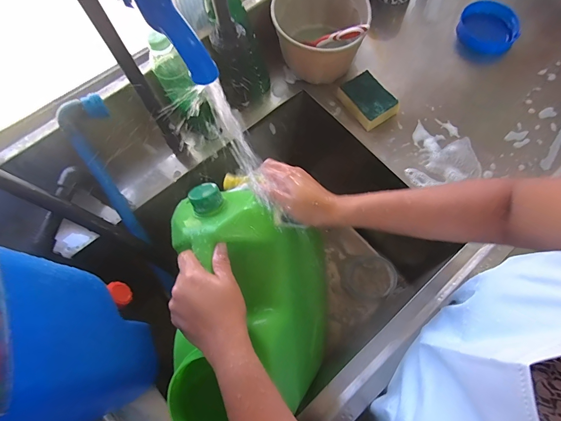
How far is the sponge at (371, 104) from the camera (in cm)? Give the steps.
Opposite edges: (350, 78), (387, 120)
Actual size ~ 10.4 cm
Size in pixels = sqrt((387 - 350)**2 + (120 - 78)**2) = 56 px
Focal length ~ 320 px
Depth = focal length * actual size / size in pixels = 320 * 10.4 / 56 = 59.4 cm
